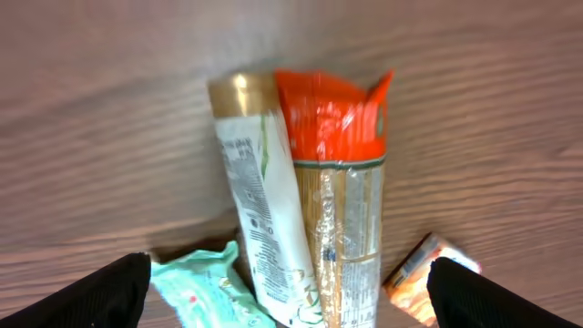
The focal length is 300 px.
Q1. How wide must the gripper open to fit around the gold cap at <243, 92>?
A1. Maybe 0.027 m.

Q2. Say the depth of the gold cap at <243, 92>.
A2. Approximately 0.185 m.

